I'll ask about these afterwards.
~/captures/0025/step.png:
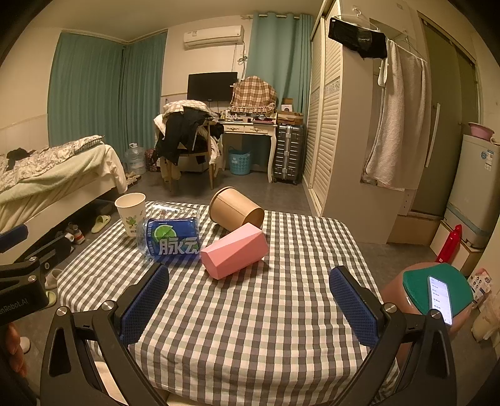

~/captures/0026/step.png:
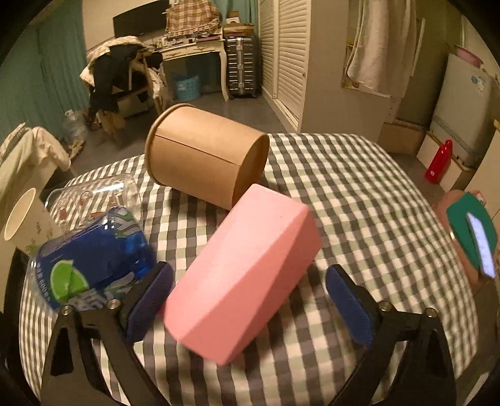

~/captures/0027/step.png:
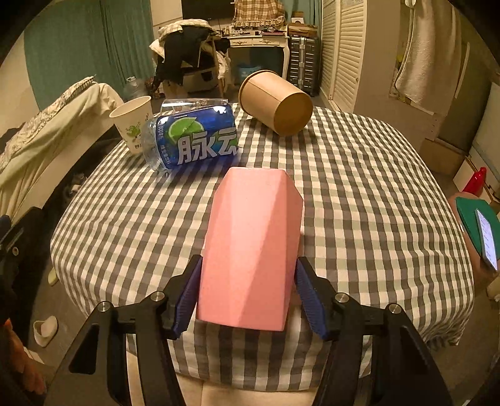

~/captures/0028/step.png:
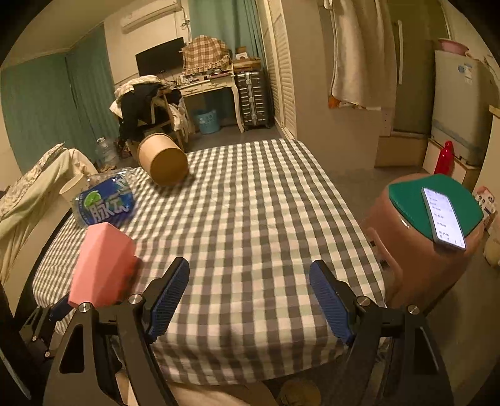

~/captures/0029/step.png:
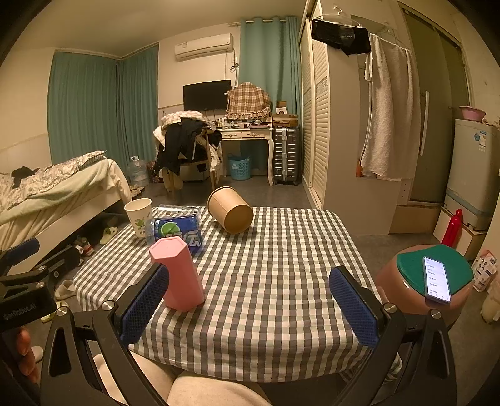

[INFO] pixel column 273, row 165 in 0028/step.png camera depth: 0.31 m
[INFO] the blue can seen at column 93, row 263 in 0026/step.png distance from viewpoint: 0.08 m
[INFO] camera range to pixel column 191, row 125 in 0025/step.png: 1.39 m
